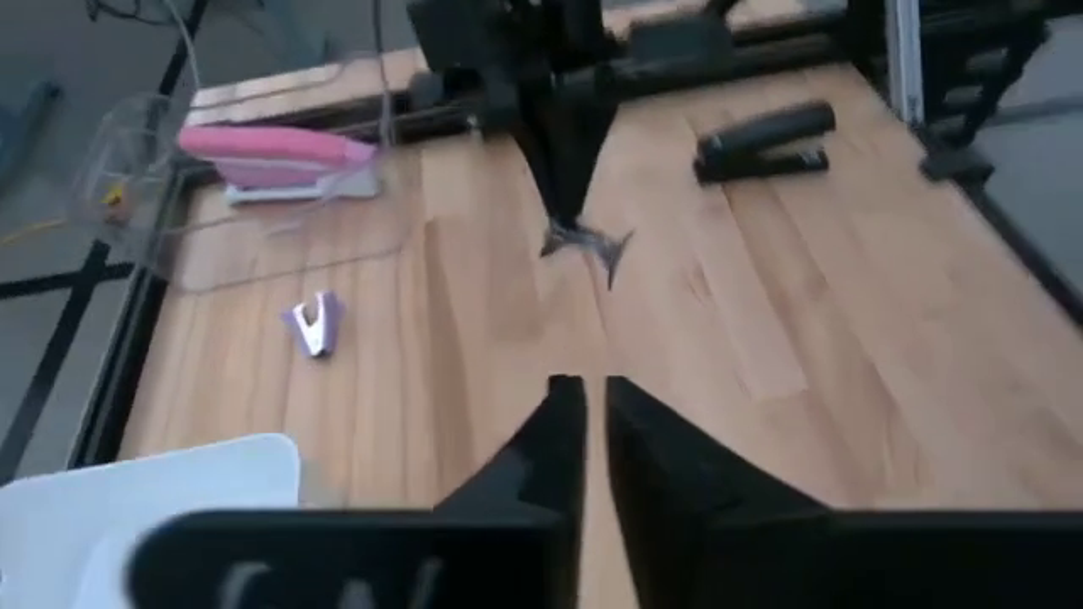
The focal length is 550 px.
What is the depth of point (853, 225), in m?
0.467
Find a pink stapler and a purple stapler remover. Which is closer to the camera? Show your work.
Pink stapler: pixel (283, 163), depth ≈ 51.0 cm
Purple stapler remover: pixel (313, 332), depth ≈ 44.8 cm
Depths: 44.8 < 51.0
Closer: purple stapler remover
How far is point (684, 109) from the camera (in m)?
0.576
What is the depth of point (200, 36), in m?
2.531
